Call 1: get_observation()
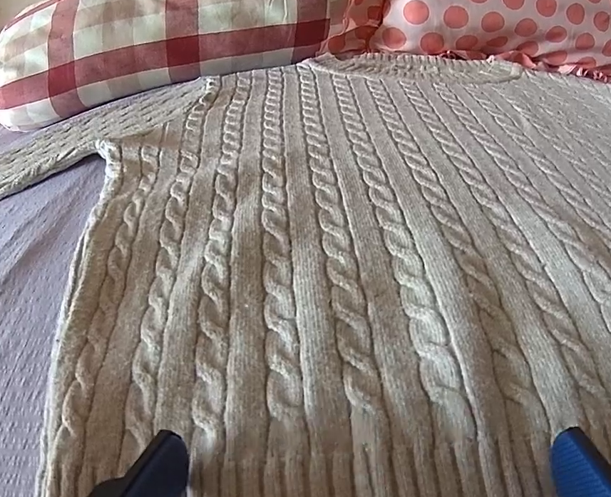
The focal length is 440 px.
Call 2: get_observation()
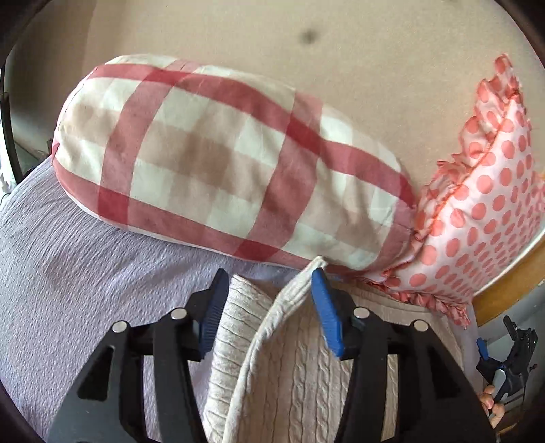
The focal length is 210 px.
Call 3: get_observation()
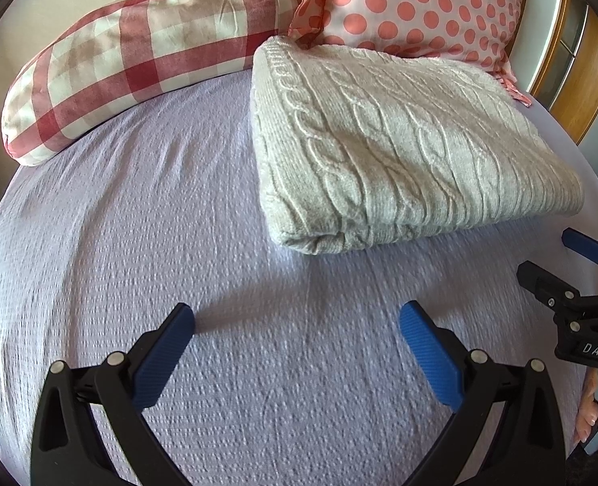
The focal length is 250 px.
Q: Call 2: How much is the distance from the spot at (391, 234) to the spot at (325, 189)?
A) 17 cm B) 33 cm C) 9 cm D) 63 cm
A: C) 9 cm
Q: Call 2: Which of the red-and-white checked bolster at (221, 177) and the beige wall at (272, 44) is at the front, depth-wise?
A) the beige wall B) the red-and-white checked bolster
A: B) the red-and-white checked bolster
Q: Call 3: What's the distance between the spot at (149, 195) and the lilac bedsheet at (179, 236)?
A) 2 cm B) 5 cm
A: B) 5 cm
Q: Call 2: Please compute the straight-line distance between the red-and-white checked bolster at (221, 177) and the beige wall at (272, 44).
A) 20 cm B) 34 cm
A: A) 20 cm
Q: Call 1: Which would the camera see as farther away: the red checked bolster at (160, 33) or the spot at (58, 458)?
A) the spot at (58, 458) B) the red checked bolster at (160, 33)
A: B) the red checked bolster at (160, 33)
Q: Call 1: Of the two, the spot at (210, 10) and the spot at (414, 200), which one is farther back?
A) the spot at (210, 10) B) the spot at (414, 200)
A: A) the spot at (210, 10)
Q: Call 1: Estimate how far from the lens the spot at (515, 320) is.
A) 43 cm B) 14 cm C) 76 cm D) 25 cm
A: B) 14 cm
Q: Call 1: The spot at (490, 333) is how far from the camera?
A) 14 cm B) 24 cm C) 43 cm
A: A) 14 cm
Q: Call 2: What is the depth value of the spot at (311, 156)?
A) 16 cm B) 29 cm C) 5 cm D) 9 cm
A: A) 16 cm
